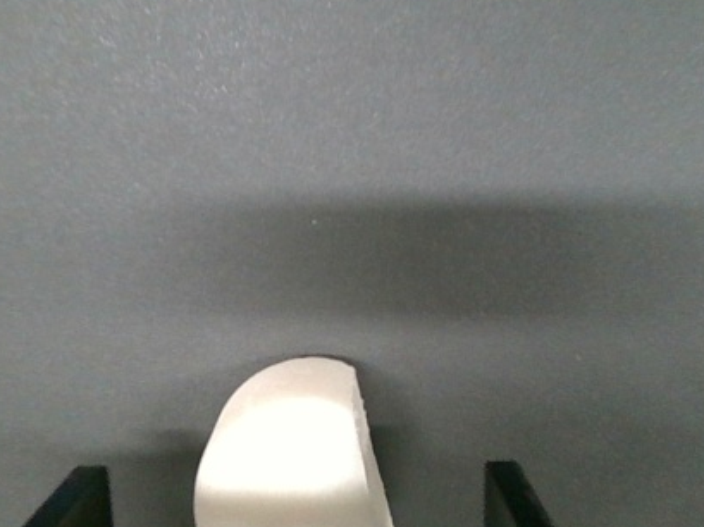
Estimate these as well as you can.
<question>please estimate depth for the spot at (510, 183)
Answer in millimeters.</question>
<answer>Around 154 mm.</answer>
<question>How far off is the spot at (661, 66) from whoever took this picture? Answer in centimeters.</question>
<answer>Around 14.9 cm.</answer>
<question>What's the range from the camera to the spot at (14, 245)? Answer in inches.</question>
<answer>Around 6.1 in.</answer>
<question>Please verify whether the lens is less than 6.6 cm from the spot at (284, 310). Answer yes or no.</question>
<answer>No.</answer>
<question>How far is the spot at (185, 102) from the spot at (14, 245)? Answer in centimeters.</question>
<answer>Around 5.3 cm.</answer>
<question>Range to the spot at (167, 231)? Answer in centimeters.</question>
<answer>Around 15.5 cm.</answer>
